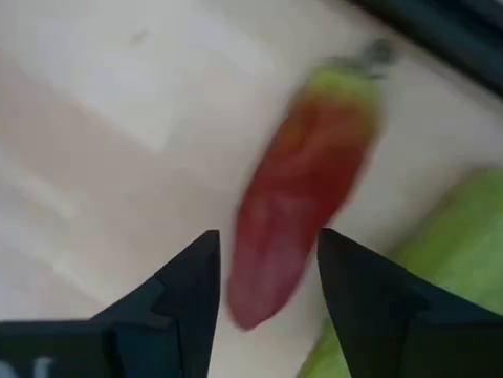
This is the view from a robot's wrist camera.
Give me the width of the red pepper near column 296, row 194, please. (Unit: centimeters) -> 3.9cm.
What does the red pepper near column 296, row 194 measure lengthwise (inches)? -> 5.4in.
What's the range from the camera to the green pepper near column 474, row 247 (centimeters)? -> 11.9cm.
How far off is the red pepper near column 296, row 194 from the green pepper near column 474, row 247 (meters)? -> 0.066m.
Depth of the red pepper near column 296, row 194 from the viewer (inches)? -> 5.4in.
